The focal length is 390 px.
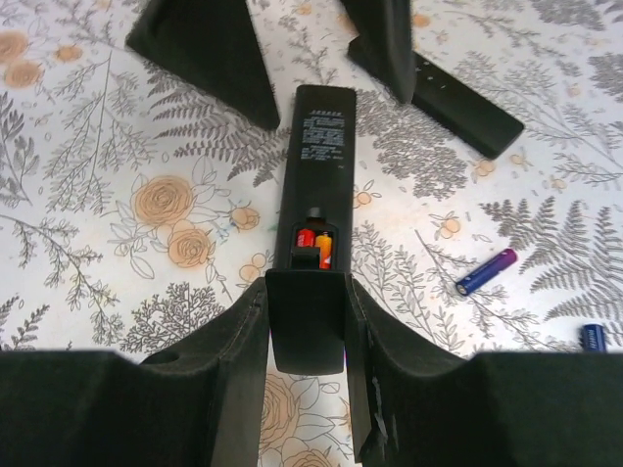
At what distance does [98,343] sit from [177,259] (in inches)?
2.49

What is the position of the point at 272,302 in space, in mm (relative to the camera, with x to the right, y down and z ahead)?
(-13, 24, 134)

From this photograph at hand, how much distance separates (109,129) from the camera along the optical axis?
28.2 cm

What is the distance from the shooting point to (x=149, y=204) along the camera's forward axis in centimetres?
25.5

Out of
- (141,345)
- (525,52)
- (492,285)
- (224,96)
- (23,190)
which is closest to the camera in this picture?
(224,96)

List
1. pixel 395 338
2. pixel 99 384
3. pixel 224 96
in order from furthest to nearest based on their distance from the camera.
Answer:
pixel 224 96
pixel 395 338
pixel 99 384

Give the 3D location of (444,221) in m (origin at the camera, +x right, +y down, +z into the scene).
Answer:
(0.088, -0.008, 0.255)

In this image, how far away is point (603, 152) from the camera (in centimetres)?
28.5

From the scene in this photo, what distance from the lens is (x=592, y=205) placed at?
0.865 ft

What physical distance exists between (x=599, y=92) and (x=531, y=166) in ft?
0.357

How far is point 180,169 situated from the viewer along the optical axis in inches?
10.55

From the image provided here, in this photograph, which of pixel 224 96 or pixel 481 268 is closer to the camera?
pixel 224 96

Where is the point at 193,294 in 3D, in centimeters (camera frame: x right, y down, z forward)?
(-7.0, 3.6, 22.8)

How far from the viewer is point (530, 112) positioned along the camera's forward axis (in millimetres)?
301

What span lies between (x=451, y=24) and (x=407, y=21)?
0.247 m

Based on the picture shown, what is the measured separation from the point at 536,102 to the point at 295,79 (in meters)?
0.194

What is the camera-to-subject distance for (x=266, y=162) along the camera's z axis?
273 millimetres

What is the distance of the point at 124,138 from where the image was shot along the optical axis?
0.279 metres

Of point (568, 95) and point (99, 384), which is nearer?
point (99, 384)

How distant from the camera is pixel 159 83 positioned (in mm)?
305

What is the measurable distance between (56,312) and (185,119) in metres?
0.157

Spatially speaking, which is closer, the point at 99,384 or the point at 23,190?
the point at 99,384

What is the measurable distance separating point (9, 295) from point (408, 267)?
0.788 feet
